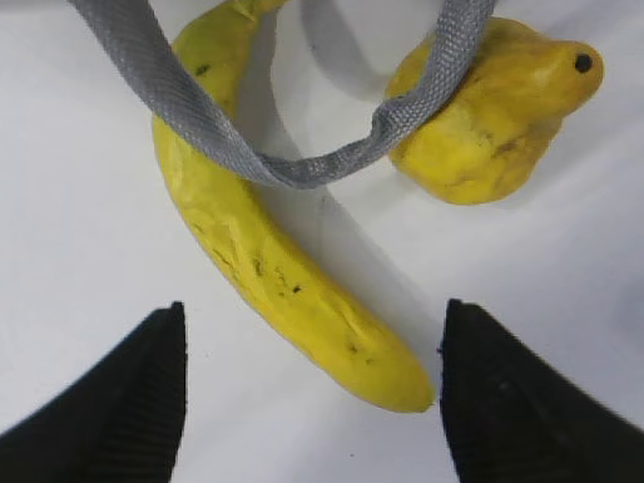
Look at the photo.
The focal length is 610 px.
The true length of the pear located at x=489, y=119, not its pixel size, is 71 mm.
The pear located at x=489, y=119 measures 39 mm across.
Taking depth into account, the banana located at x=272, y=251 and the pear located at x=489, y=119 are 94 mm apart.
